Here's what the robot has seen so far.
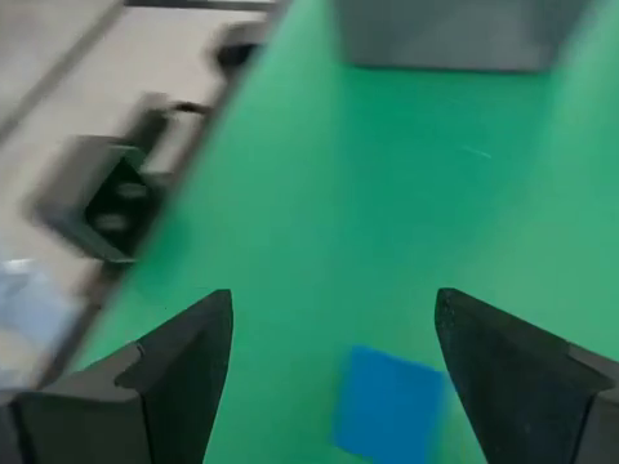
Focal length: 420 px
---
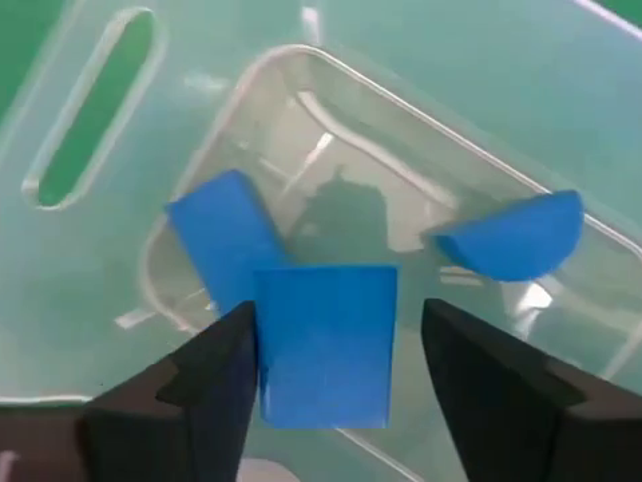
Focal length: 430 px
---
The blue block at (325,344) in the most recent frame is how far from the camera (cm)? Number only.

10.4

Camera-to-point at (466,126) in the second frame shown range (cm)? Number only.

17.1

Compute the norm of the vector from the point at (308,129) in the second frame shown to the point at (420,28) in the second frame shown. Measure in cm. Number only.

5.8

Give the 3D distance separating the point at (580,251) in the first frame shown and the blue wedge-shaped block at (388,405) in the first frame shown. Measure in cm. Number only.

10.2

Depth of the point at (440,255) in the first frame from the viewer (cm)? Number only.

18.6

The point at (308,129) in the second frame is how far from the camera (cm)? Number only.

17.4

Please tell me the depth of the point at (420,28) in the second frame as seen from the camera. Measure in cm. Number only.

17.0

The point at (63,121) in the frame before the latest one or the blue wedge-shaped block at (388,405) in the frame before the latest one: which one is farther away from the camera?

point at (63,121) in the frame before the latest one

